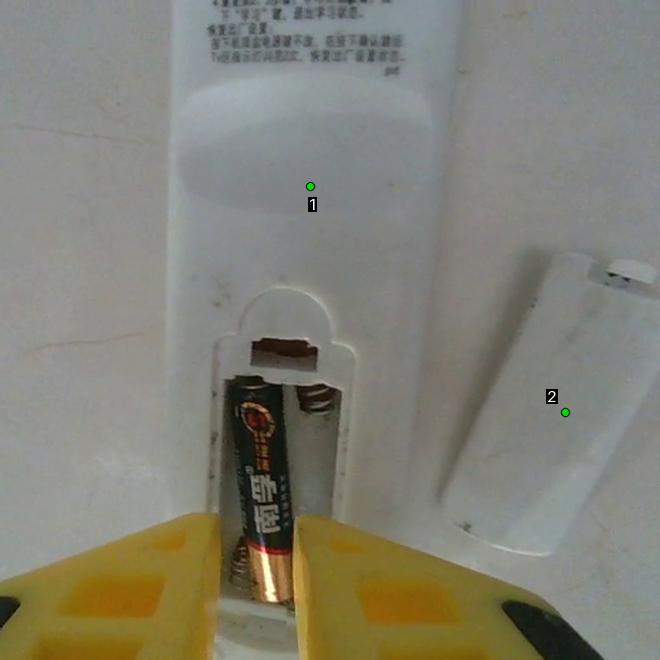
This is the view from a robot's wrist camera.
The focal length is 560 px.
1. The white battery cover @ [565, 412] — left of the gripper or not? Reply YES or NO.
NO.
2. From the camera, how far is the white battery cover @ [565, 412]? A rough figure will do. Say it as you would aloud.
One hundred five millimetres.
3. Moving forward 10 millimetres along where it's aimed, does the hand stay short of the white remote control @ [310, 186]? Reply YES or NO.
YES.
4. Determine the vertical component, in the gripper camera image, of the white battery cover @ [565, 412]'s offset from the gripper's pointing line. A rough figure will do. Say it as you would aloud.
Up by thirteen millimetres.
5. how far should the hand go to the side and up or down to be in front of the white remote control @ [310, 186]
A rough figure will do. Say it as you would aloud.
Right by eight millimetres, up by fifty-three millimetres.
